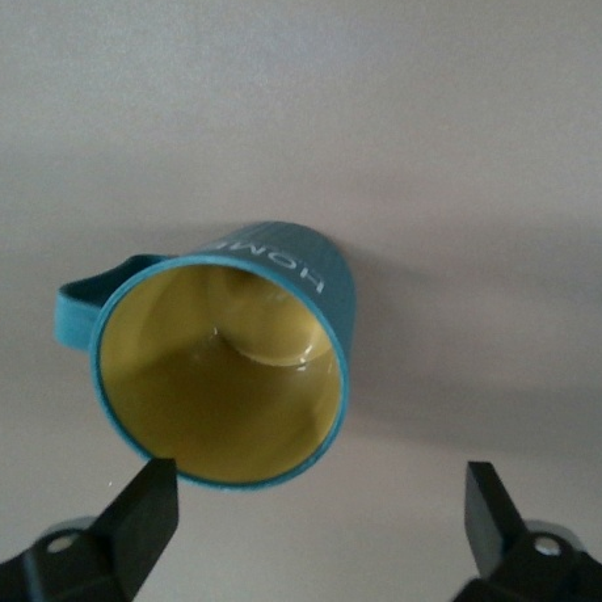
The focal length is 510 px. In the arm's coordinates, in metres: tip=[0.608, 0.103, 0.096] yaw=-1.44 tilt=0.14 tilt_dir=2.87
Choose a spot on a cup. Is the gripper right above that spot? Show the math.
Cup: at (218, 345)
Where the gripper would land: (348, 355)
Offset right in the picture ≈ -0.064 m
Offset up in the picture ≈ 0.008 m
Picture right, in the arm's axes = (cos(yaw), sin(yaw)) = (cos(-1.44), sin(-1.44)) = (0.130, -0.991)
Picture up, in the arm's axes = (-sin(yaw), cos(yaw)) = (0.991, 0.130)
Move = offset right × picture right + offset up × picture up = -0.064 × (0.130, -0.991) + 0.008 × (0.991, 0.130) = (0.000, 0.064) m
New position = tip + move = (0.608, 0.103) + (0.000, 0.064) = (0.608, 0.167) m
Length of the move = √(0.000² + 0.064²) = 0.064 m
Lined up (within 0.02 m)? 0.064 ≥ 0.02, so no
